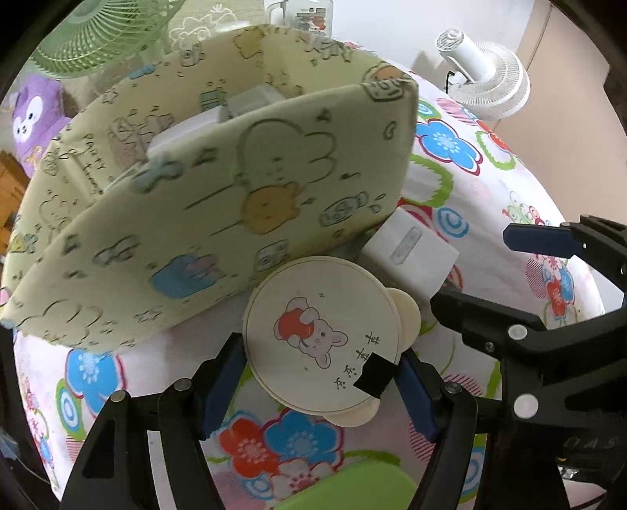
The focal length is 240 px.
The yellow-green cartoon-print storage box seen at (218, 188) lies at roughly 2.2 inches from the camera.
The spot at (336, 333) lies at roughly 4.0 inches from the camera.
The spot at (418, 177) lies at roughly 6.7 inches from the camera.
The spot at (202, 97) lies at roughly 5.2 inches from the camera.
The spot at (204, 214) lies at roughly 2.4 inches from the camera.
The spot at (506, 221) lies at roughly 6.3 inches from the camera.
